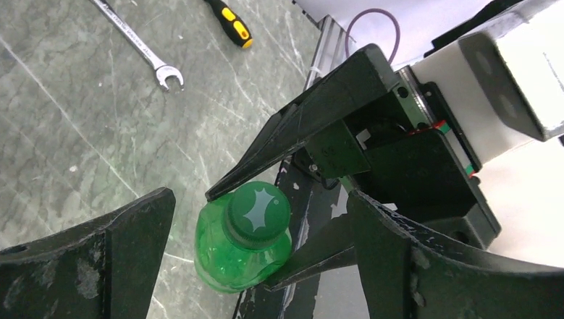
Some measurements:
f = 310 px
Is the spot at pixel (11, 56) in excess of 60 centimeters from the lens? No
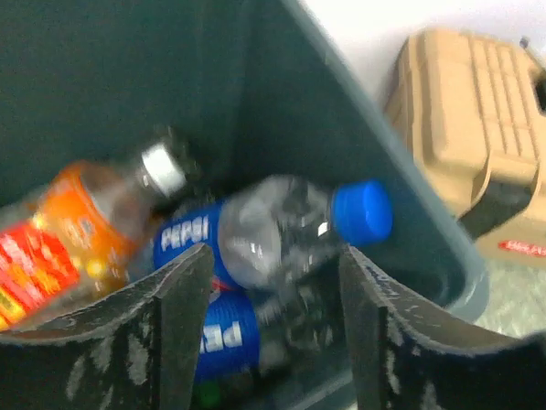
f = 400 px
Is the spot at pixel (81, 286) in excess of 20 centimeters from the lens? Yes
